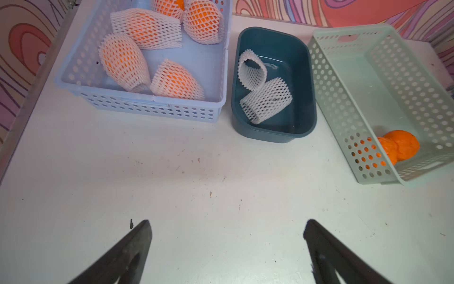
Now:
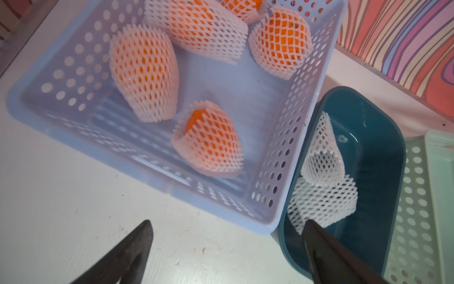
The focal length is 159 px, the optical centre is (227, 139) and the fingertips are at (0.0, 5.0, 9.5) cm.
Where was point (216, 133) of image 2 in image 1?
[173, 70]
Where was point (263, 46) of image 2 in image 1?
[191, 25]
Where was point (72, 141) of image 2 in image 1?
[93, 91]
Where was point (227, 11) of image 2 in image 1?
[163, 15]
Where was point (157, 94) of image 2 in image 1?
[133, 67]
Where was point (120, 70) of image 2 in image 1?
[108, 60]
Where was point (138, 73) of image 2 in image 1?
[119, 57]
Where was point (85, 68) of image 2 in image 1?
[88, 67]
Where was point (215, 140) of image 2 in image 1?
[174, 74]
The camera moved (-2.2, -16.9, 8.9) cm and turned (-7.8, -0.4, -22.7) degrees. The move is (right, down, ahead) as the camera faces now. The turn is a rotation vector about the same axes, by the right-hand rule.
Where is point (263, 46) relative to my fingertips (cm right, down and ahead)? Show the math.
Same point in image 1: (191, 25)
Lens distortion: small, but non-square pixels can throw off triangulation
Depth ≈ 22.8 cm
Right of the camera ≈ 5.1 cm
Down from the camera ≈ -12.6 cm
Offset = (right, down, depth) − fingertips = (5.1, -12.6, 22.8) − (0.0, 5.0, 9.5) = (5.1, -17.6, 13.3) cm
Would the fingertips close on that exact spot? no
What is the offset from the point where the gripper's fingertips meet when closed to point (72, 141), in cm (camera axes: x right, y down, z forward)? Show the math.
Same point in image 1: (93, 91)
Lens distortion: small
Corrected for the turn = (93, 91) rotated by (7.8, 0.4, 22.7) degrees = (120, 15)
Shift in y = 15 − 141 = -126 px
Pixels from centre = 15 − 139 = -124 px
Depth = (focal length × move down − pixels from centre × move ahead) / shift = (159 × (-16.9) − (-124) × 8.9) / (-126) = (-2687.1 − (-1103.6)) / (-126) = -1583.5 / (-126) = 12.6 cm
Right of the camera = (x − centre x) × depth / focal length = (72 − 227) × 12.6 / 159 = -12.3 cm
Down from the camera = (y − centre y) × depth / focal length = (141 − 139) × 12.6 / 159 = 0.2 cm
Offset = (right, down, depth) − fingertips = (-12.3, 0.2, 12.6) − (0.0, 5.0, 9.5) = (-12.3, -4.8, 3.1) cm
Would the fingertips close on that exact spot? no
